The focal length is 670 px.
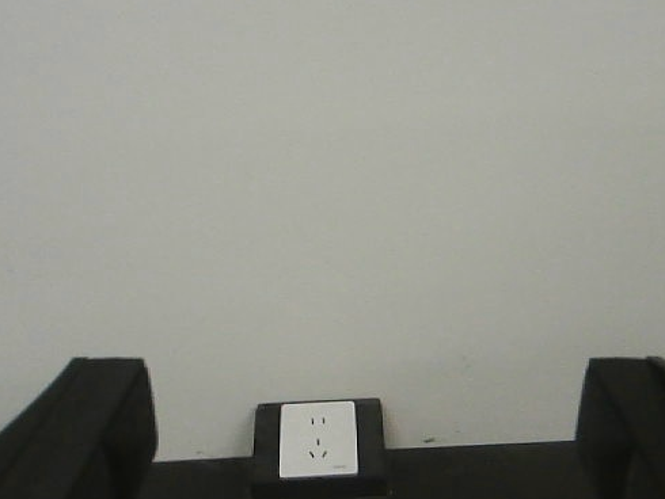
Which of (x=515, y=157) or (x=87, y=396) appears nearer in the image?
(x=87, y=396)

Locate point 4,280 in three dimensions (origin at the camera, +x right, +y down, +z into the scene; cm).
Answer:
(-36.6, 3.4, 77.8)

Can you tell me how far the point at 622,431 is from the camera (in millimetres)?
98

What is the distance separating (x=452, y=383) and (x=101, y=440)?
0.74 m

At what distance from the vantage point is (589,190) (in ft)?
2.44

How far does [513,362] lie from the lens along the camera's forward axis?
31.49 inches

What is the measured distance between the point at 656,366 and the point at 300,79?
0.65m

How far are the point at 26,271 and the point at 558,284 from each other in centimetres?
60.5

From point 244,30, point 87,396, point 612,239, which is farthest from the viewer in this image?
point 612,239

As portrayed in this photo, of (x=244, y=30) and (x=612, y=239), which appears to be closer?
(x=244, y=30)

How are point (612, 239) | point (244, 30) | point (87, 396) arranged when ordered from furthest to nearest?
point (612, 239) > point (244, 30) > point (87, 396)

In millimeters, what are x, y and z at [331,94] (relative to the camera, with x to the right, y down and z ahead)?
(-1, -168, 718)

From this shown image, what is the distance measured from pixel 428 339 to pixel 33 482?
28.59 inches

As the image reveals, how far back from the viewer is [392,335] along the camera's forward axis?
2.598 feet

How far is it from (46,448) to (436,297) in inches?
27.72

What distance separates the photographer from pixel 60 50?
0.71 meters

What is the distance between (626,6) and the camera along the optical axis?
0.69 m

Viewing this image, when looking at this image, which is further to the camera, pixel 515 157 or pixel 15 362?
pixel 15 362

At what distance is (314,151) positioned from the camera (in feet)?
2.41

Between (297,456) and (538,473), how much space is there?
10.23 inches

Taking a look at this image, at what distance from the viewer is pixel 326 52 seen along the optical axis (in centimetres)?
70.6

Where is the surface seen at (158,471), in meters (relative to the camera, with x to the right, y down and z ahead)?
(-0.195, 0.249, 0.780)

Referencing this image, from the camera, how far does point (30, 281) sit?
0.78 meters
